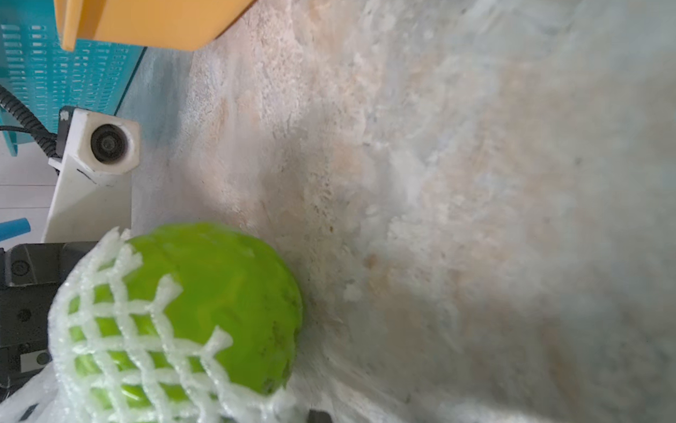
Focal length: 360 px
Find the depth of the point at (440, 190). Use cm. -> Around 9.2 centimetres.
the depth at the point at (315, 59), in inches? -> 5.0 inches or so.
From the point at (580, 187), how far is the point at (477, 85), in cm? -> approx 2.9 centimetres
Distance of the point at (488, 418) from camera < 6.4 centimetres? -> Nope
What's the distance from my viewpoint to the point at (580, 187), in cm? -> That's 7.0 centimetres.
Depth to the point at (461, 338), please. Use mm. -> Looks like 89 millimetres.
